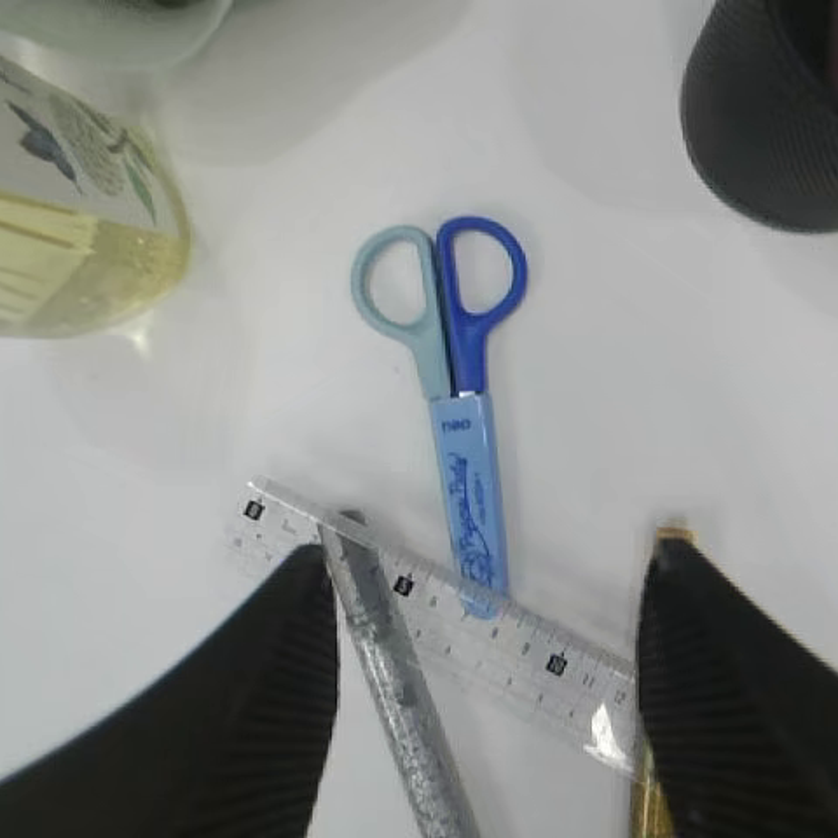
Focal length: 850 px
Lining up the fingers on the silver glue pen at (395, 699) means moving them 1.0 inches left and 4.7 inches down.
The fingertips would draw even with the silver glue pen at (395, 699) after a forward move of 3.9 inches.
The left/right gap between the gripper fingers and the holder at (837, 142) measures 3.0 inches right.
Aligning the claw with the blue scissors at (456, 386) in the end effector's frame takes 0.2 inches left and 1.4 inches down.
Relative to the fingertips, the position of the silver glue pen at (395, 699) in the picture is lower.
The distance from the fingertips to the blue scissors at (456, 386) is 5.6 inches.
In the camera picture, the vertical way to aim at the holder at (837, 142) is up.
